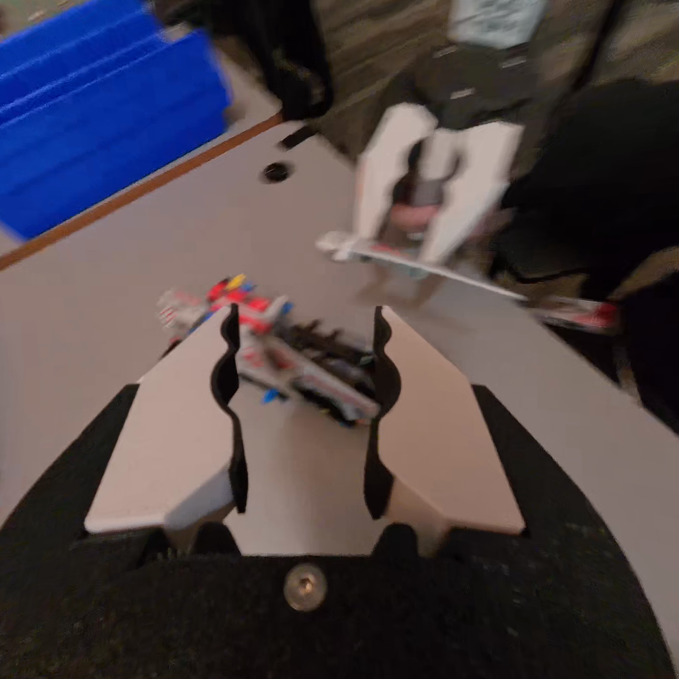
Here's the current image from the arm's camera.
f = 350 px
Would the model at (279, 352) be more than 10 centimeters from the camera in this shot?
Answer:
Yes.
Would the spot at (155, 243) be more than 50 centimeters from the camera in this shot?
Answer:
No.
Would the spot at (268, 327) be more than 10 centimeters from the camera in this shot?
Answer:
Yes.
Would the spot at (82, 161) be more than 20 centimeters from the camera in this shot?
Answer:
Yes.
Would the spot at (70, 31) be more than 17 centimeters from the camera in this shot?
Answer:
Yes.
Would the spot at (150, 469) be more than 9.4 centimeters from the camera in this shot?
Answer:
No.
